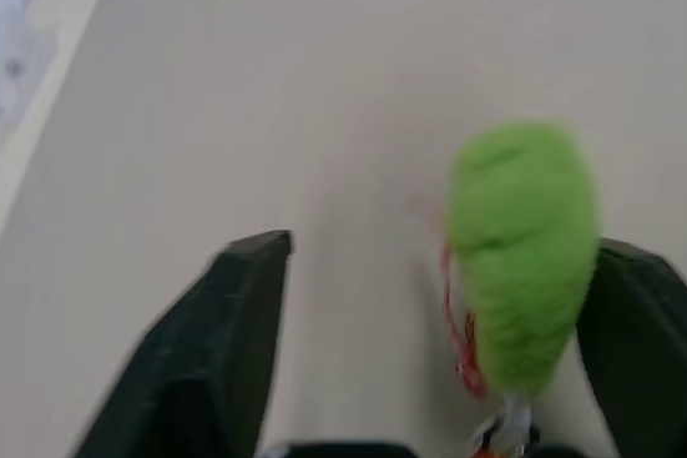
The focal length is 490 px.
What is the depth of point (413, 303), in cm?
13.7
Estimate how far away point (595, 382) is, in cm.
8.2
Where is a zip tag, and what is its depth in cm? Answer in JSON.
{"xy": [524, 253], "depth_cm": 7.5}
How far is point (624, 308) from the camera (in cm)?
7.4
